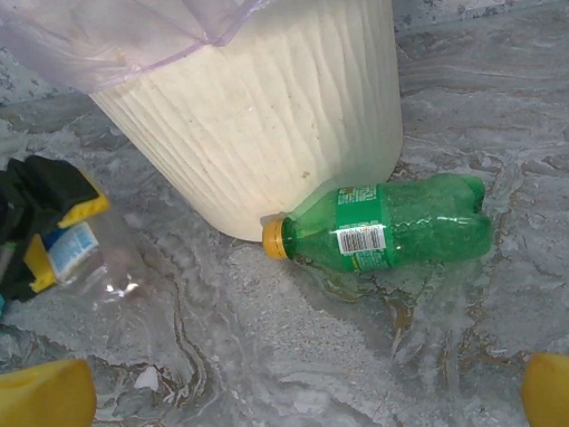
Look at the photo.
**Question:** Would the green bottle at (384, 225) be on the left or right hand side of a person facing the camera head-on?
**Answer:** left

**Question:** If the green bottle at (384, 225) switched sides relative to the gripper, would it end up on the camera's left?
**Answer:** yes

